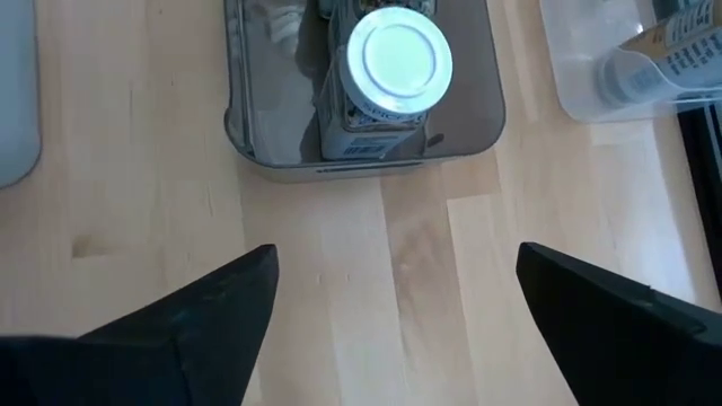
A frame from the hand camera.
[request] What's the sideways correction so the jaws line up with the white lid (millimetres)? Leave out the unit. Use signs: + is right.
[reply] +6
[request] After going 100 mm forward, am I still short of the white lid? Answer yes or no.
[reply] no
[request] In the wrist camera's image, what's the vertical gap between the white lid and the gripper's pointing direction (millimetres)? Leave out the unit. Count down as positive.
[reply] -57
